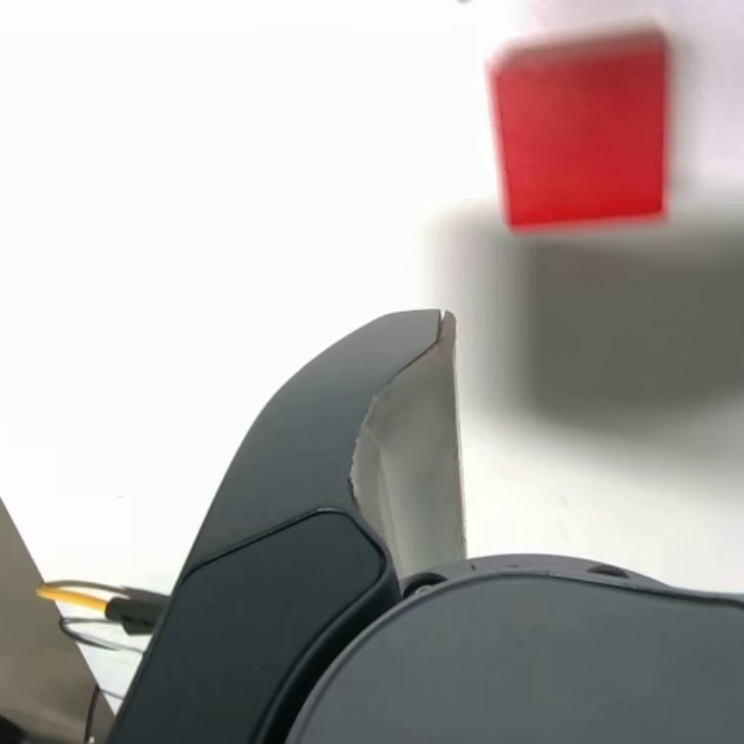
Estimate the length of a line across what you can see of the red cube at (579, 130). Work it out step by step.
True size ~ 3.9 cm
Edge pixels: (495, 138), (665, 123)
Apparent size = sqrt((665 - 495)**2 + (138 - 123)**2) = 171 px
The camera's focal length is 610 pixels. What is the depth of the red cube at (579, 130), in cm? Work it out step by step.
Depth = focal length * true size / apparent size = 610 * 3.9 / 171 = 13.9 cm
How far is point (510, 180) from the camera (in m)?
0.149
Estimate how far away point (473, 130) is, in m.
0.185
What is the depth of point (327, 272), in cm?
22.4
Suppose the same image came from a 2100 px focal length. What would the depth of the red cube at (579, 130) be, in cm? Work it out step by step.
Depth = focal length * true size / apparent size = 2100 * 3.9 / 171 = 47.9 cm
